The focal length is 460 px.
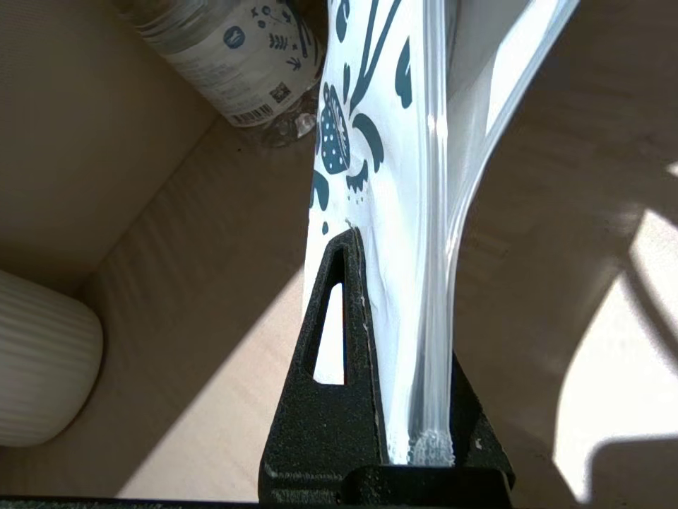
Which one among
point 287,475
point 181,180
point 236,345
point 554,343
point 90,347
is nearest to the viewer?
point 287,475

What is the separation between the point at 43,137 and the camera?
26.2 cm

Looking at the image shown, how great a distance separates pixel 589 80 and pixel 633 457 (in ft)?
0.487

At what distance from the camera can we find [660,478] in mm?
136

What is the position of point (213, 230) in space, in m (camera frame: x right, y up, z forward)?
(-0.076, 0.015, 0.274)

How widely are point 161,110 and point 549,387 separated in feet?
0.891

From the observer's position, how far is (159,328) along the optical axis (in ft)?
0.851

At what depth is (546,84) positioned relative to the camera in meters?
0.207

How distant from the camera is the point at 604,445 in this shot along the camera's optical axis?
14.5cm

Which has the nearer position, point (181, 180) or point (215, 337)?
point (215, 337)

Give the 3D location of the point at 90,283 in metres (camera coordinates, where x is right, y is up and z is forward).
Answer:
(-0.173, -0.020, 0.313)

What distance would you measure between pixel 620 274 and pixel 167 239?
245 millimetres

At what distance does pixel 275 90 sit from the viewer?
0.790 ft

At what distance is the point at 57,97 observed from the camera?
0.845 ft

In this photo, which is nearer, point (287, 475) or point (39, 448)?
point (287, 475)

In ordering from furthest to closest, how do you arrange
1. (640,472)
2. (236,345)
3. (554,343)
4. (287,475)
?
(236,345), (554,343), (640,472), (287,475)

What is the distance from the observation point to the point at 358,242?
0.114m

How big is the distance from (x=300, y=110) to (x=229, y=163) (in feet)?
0.213

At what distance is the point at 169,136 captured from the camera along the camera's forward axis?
1.010 feet

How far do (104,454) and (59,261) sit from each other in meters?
0.137

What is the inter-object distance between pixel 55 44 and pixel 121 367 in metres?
0.183

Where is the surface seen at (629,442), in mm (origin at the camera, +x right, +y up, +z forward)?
(89, -58, 143)

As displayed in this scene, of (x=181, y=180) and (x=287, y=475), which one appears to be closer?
(x=287, y=475)
